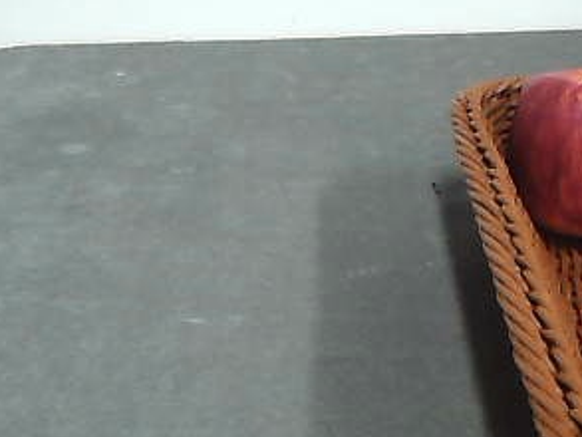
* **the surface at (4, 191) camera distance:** 48.9 centimeters.
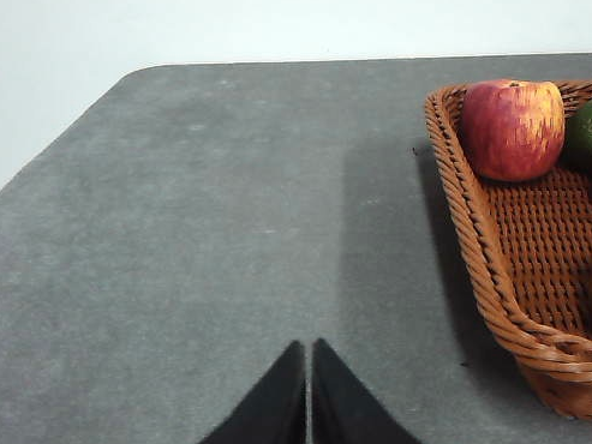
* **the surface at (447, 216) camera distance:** 38.2 centimeters.
